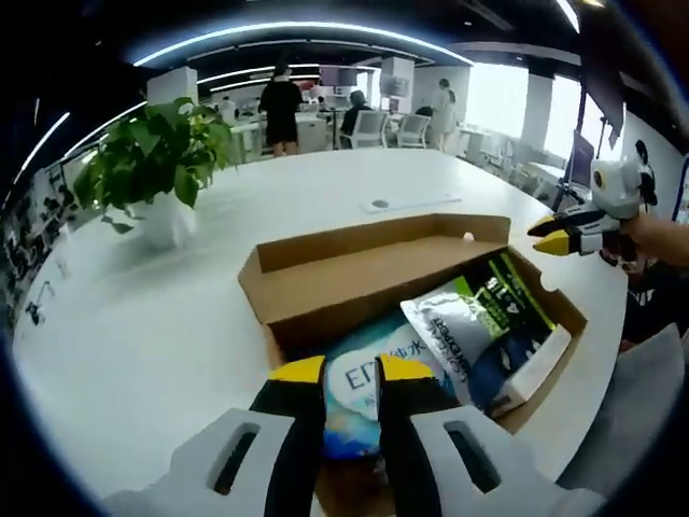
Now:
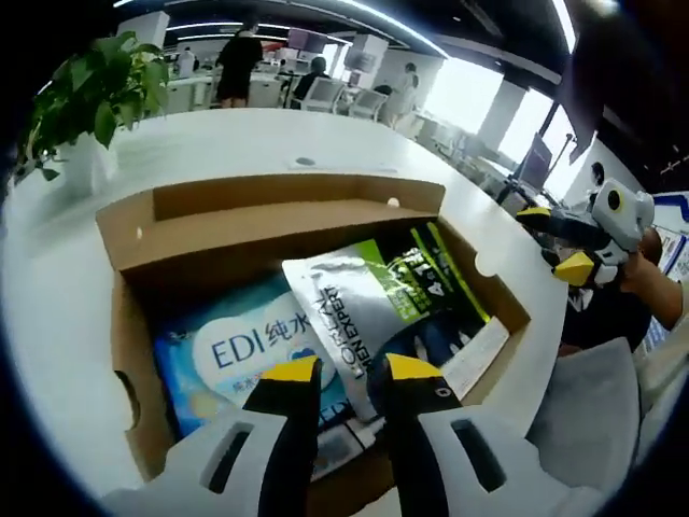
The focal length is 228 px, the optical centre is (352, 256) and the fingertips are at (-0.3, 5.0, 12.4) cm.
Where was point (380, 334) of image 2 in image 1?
[475, 348]
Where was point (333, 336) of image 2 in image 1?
[443, 354]
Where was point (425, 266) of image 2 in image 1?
[503, 291]
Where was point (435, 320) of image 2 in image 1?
[514, 333]
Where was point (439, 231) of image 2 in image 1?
[510, 258]
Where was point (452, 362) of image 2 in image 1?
[528, 365]
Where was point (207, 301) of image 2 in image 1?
[337, 338]
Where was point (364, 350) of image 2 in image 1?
[465, 361]
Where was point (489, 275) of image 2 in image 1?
[552, 290]
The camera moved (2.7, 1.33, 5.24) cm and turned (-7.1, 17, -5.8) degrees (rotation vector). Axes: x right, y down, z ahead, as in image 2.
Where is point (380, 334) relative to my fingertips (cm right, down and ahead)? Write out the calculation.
In image 1: (475, 348)
Lens distortion: too large to triangulate
Depth by eye ≈ 14.7 cm
Right of the camera ≈ 1.8 cm
Down from the camera ≈ 5.2 cm
From the fingertips = (right, down, depth) − fingertips = (1.8, 5.2, 14.7) − (-0.3, 5.0, 12.4) = (2.1, 0.2, 2.3) cm
Between the fingers? no
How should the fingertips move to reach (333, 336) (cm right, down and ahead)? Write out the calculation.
In image 1: (443, 354)
Lens distortion: too large to triangulate
Depth by eye ≈ 13.6 cm
Right of the camera ≈ -1.2 cm
Down from the camera ≈ 5.0 cm
From the fingertips = (right, down, depth) − fingertips = (-1.2, 5.0, 13.6) − (-0.3, 5.0, 12.4) = (-0.9, 0.0, 1.2) cm
Between the fingers? maybe
